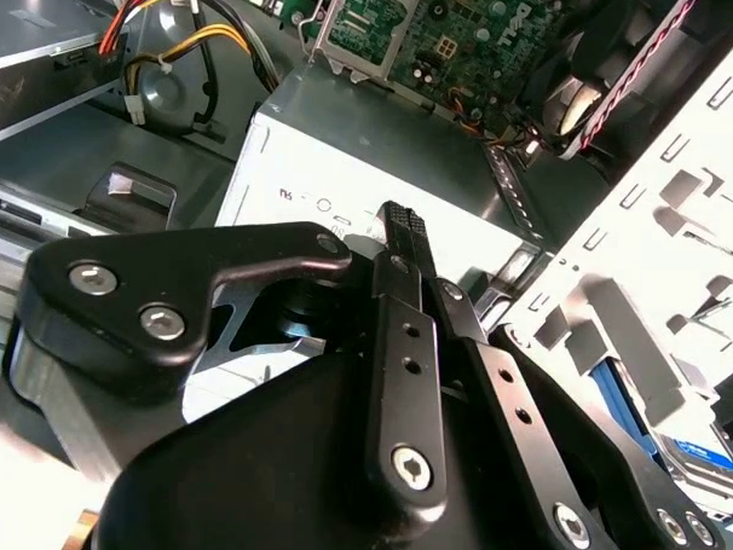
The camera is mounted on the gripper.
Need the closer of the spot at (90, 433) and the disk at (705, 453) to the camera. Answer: spot at (90, 433)
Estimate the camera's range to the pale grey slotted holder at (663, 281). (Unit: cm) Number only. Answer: 40.4
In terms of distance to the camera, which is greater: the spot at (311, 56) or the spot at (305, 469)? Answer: spot at (311, 56)
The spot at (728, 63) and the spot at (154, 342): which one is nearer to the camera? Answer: spot at (154, 342)
